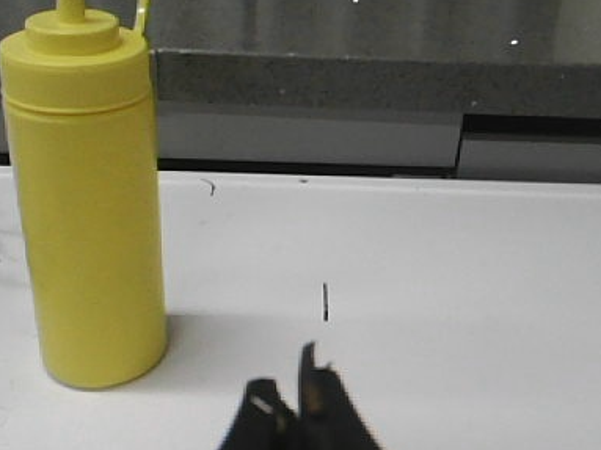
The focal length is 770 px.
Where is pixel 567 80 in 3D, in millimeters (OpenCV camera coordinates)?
(186, -101, 547)

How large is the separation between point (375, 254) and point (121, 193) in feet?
0.691

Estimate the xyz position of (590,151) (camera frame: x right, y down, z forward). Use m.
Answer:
(0.216, -0.055, 0.583)

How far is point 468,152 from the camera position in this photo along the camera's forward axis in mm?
586

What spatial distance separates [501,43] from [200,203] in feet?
0.841

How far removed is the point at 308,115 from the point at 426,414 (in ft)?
0.885

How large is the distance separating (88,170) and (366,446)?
0.250 metres

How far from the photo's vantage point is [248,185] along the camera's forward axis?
572 mm

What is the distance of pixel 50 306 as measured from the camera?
0.355 meters

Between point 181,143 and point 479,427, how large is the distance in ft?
1.056

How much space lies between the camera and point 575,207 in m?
0.561

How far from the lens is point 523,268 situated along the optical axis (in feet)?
1.597

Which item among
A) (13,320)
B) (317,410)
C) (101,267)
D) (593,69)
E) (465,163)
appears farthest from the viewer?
(465,163)

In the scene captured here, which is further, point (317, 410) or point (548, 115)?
point (548, 115)

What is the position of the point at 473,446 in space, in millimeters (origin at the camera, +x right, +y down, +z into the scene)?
(78, 100, 352)

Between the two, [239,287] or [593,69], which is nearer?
[239,287]

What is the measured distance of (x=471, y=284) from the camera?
469 mm

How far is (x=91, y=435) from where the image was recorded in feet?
1.145

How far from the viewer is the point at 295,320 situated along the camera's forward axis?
431mm

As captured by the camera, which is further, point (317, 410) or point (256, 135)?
point (256, 135)

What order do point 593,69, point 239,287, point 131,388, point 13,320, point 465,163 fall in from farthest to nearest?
point 465,163 > point 593,69 > point 239,287 > point 13,320 > point 131,388

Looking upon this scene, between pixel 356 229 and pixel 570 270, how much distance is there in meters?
0.137

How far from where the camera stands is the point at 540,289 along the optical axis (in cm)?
46.8
